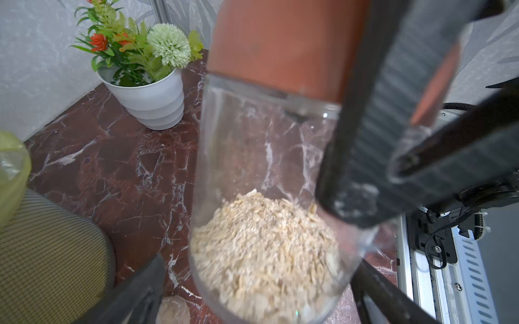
The white flower pot at (154, 101) — how far ahead of the fingertips along the approach axis? No need to be exact.
Approx. 264 mm
Is the target, the white flower pot at (154, 101), left or right of where the fingers are?
Left
